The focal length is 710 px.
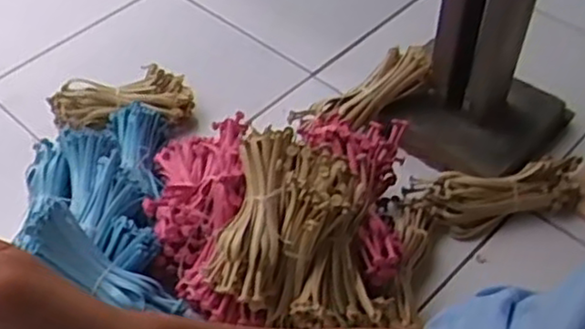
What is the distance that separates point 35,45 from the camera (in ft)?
5.61

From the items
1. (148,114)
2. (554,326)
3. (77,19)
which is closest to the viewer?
(554,326)

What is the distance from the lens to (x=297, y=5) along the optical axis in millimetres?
1427

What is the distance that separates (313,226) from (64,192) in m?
0.39

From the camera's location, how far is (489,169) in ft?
3.18

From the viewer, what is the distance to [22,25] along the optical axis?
1656 millimetres

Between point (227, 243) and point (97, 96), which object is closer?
point (227, 243)

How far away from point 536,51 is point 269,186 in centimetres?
53.3

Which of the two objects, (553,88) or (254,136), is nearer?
(254,136)

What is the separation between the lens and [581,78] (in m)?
1.06

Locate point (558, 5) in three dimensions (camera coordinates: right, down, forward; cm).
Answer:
(51.9, -31.1, 138.2)

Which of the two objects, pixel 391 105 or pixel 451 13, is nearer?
pixel 451 13

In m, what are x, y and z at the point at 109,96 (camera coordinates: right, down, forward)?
(-0.272, -0.102, 1.051)

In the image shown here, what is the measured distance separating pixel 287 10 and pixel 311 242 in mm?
776

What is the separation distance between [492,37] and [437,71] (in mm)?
87

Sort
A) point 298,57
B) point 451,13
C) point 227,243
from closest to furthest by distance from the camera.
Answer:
point 227,243 → point 451,13 → point 298,57

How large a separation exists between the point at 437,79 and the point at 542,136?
0.17 metres

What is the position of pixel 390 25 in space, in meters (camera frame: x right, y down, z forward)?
(0.183, -0.260, 1.318)

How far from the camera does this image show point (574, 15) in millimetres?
1392

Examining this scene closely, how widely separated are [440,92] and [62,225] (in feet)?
1.78

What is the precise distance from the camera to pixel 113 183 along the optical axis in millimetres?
894

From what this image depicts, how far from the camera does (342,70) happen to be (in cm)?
139.0

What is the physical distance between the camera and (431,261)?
2.889 feet
